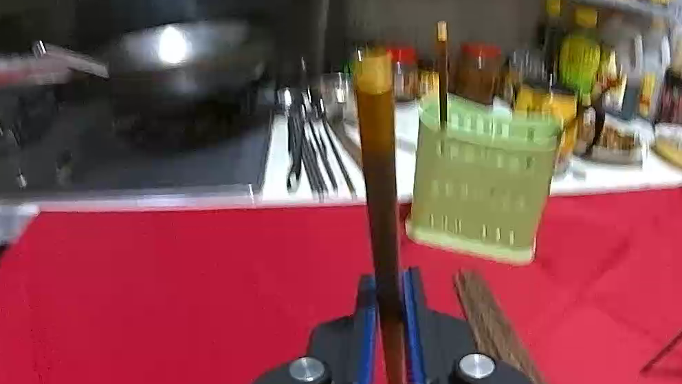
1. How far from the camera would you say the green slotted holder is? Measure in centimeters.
39.1 cm.
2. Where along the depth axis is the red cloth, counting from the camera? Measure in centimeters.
30.3 cm.
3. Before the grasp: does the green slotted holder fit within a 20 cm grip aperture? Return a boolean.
True
